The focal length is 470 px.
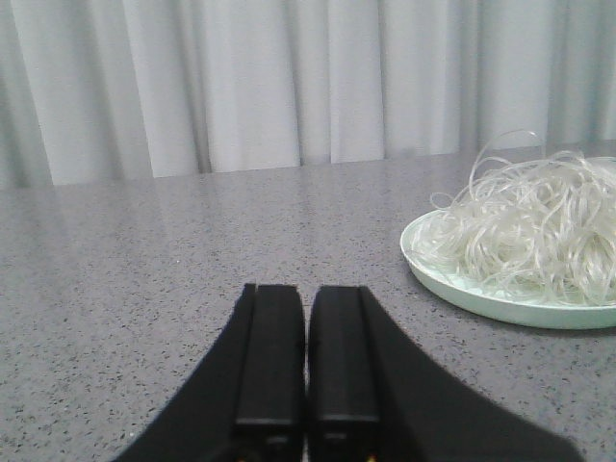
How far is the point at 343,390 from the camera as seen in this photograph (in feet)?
0.265

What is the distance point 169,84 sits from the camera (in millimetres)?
687

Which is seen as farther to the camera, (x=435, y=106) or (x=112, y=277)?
(x=435, y=106)

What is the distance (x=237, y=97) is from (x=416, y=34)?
0.270 meters

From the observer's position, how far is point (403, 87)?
0.699 metres

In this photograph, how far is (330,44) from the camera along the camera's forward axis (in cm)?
65.4

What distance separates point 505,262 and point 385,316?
227 mm

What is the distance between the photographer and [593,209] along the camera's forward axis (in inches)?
11.36

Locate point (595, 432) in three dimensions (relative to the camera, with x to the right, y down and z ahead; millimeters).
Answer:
(121, 94, 201)

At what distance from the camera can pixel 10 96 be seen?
693 millimetres

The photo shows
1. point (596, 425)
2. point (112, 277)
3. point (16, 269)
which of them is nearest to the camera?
point (596, 425)

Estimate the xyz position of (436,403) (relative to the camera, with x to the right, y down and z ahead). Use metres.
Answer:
(0.019, 0.028, 0.070)

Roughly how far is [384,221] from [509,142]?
362mm

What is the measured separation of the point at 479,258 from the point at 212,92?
19.79 inches

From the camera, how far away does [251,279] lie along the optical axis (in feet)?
1.196

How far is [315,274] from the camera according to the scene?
0.364m

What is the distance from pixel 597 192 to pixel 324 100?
1.496 feet

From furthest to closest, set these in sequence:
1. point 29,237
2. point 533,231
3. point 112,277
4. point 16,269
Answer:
point 29,237
point 16,269
point 112,277
point 533,231

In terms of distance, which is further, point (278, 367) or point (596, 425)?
point (596, 425)

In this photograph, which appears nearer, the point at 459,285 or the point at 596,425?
the point at 596,425

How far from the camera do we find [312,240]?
1.415 feet

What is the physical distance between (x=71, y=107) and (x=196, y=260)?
42.6 cm

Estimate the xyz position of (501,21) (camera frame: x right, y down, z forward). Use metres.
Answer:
(0.272, -0.265, 0.671)
